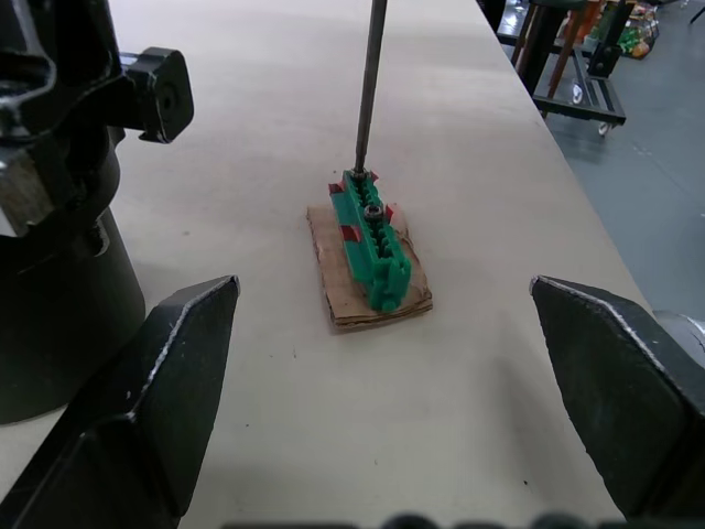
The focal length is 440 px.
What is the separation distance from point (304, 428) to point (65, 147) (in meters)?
0.067

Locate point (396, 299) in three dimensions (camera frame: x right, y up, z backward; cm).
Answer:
(1.1, -1.0, -11.2)

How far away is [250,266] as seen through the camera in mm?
125

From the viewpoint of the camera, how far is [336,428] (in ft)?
0.303

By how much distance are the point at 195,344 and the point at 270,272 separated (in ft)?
0.161

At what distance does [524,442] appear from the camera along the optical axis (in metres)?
0.093

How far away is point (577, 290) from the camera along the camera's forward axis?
85 mm

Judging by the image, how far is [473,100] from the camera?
223 millimetres

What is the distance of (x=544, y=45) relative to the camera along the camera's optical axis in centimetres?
77.7

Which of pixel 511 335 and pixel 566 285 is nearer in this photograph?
pixel 566 285

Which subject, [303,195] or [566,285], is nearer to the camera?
[566,285]

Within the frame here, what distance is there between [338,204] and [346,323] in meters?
0.036

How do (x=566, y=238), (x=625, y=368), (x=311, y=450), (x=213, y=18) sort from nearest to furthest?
(x=625, y=368)
(x=311, y=450)
(x=566, y=238)
(x=213, y=18)

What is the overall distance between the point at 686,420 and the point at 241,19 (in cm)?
31.7

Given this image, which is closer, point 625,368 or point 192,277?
point 625,368

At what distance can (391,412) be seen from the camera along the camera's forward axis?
0.314 feet

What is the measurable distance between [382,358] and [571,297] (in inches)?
1.74

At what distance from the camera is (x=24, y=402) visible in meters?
0.084

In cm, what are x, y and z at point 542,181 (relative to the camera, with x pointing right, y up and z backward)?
(7.4, 3.1, -17.0)

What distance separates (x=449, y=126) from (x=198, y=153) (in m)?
0.111

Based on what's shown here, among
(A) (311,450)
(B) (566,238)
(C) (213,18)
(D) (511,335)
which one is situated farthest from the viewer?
(C) (213,18)

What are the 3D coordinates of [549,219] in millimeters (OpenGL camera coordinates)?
(68, 14, -151)

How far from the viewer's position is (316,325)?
11.1 centimetres
